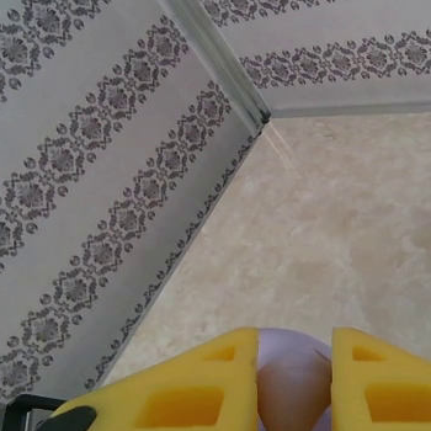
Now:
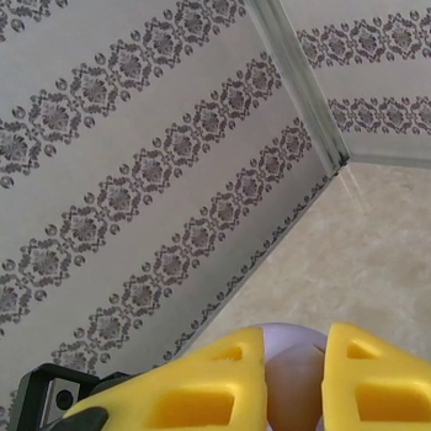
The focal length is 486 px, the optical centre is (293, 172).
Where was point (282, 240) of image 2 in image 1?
[215, 209]
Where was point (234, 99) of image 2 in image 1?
[140, 70]
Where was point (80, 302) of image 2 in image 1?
[8, 310]
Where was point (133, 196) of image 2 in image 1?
[46, 190]
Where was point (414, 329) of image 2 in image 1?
[352, 276]
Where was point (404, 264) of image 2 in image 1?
[336, 213]
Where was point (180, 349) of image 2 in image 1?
[127, 335]
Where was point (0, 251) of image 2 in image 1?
out of view
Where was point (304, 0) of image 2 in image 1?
out of view
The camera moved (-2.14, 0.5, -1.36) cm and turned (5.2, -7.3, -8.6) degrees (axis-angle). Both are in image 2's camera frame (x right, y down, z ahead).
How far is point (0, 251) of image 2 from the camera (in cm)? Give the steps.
In image 1: out of view, so can't triangulate
Estimated depth ≈ 56.0 cm
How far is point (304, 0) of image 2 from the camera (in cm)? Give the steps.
In image 1: out of view, so can't triangulate
Estimated depth ≈ 74.1 cm
